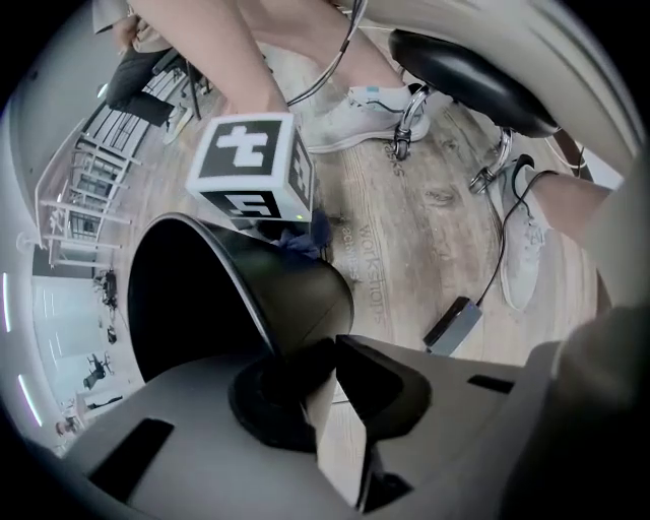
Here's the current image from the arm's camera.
Input: Distance from camera to the cloth at (301, 238): does it exceed 410 millimeters?
Output: no
Input: Distance from camera to the small grey box at (455, 323): does it exceed 100 millimeters?
Output: yes
Input: Distance from camera to pixel (308, 127): does it exceed 130 millimeters?
Output: yes
Input: Distance from camera to pixel (449, 299): does it exceed 200 millimeters?
Output: yes
